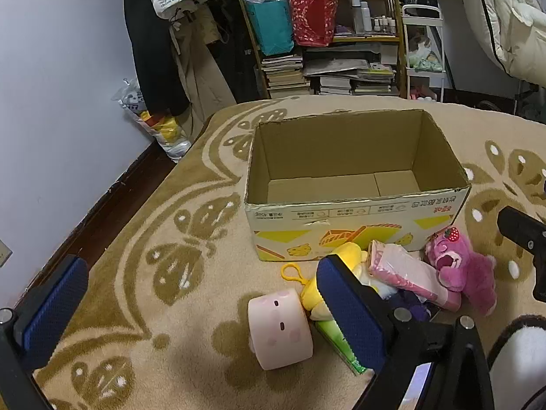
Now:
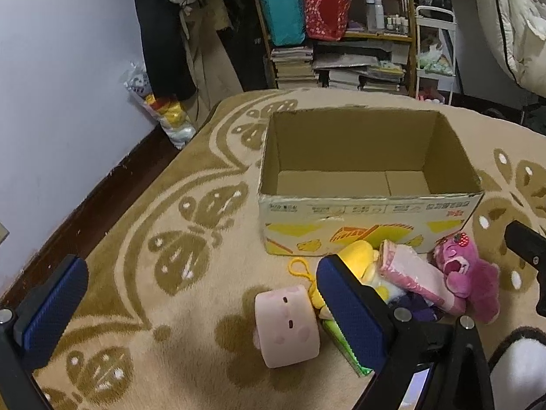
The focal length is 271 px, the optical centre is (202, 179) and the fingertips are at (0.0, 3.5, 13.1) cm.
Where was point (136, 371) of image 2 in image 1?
[137, 378]
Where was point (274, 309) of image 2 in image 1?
[266, 313]
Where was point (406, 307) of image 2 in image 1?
[404, 306]
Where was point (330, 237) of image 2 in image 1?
[319, 240]
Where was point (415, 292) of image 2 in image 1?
[406, 289]
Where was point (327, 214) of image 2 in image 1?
[312, 218]
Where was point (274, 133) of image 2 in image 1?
[260, 144]
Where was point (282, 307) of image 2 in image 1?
[274, 310]
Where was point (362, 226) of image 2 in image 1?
[348, 228]
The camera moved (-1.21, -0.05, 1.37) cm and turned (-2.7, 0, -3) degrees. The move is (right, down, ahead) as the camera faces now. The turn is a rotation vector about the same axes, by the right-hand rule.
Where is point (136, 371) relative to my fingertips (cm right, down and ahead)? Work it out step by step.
In image 1: (137, 378)
Lens distortion: too large to triangulate
Depth by eye ≈ 23.5 cm
Right of the camera ≈ -7.2 cm
Down from the camera ≈ 21.1 cm
Offset = (right, down, depth) - fingertips = (-7.2, 21.1, 23.5) - (0.0, 3.5, 13.1) = (-7.2, 17.6, 10.4) cm
Between the fingers? no
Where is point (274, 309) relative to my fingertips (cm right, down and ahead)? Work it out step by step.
In image 1: (266, 313)
Lens distortion: too large to triangulate
Depth by eye ≈ 21.7 cm
Right of the camera ≈ 6.5 cm
Down from the camera ≈ 11.7 cm
Offset = (right, down, depth) - fingertips = (6.5, 11.7, 21.7) - (0.0, 3.5, 13.1) = (6.5, 8.2, 8.6) cm
Between the fingers? no
